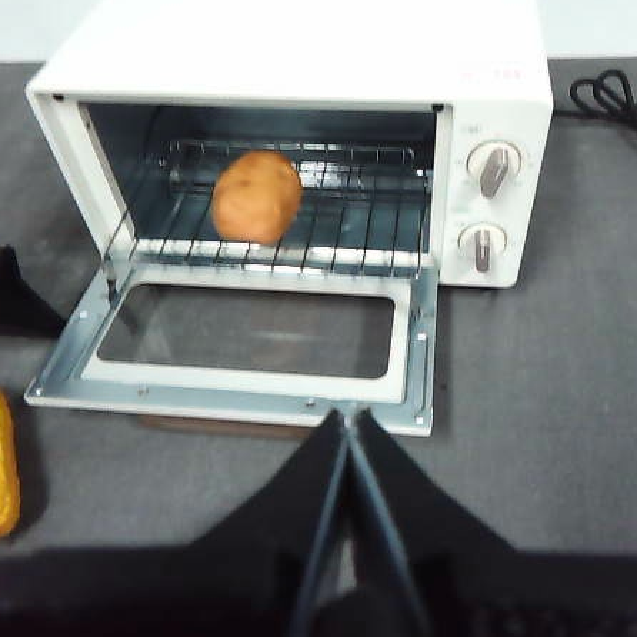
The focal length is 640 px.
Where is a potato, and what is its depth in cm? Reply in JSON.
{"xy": [257, 194], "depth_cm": 48.3}
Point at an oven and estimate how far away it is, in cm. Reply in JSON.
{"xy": [314, 44], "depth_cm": 46.7}
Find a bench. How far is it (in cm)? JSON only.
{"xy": [599, 389], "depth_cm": 50.1}
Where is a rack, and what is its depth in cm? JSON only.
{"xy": [314, 223], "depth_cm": 60.0}
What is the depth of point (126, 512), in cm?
44.6
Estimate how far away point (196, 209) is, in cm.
60.8
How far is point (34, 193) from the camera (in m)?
0.683
